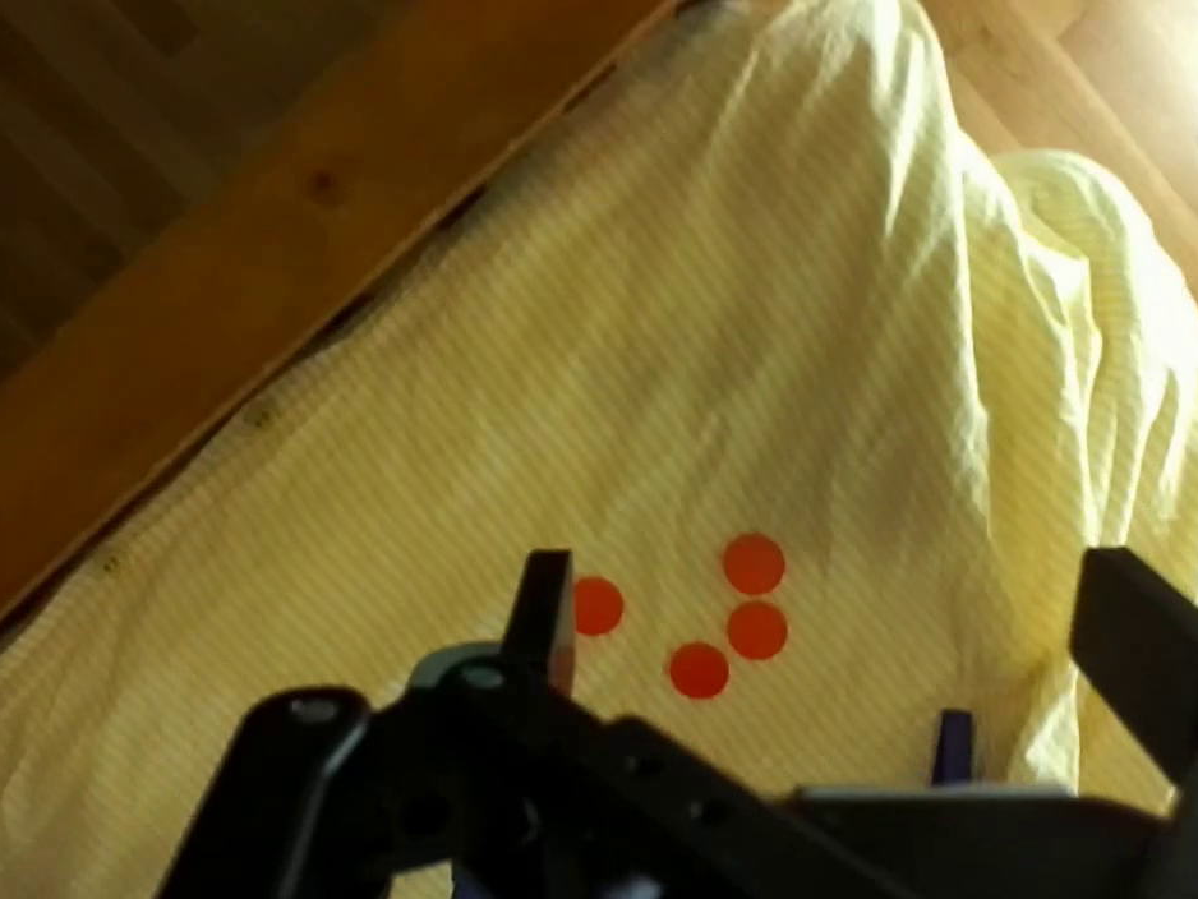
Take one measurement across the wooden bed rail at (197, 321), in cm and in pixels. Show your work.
True span ~ 6.6 cm
Endpoints: (139, 258), (255, 384)
Apparent span = sqrt((255 - 139)**2 + (384 - 258)**2) = 171 px
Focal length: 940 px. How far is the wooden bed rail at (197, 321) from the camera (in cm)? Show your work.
Depth = focal length * true span / apparent span = 940 * 6.6 / 171 = 36.3 cm
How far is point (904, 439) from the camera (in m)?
0.453
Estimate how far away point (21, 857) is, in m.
0.515
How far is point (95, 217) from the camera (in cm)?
134.6
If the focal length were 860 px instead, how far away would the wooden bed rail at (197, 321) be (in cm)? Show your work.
Depth = focal length * true span / apparent span = 860 * 6.6 / 171 = 33.2 cm
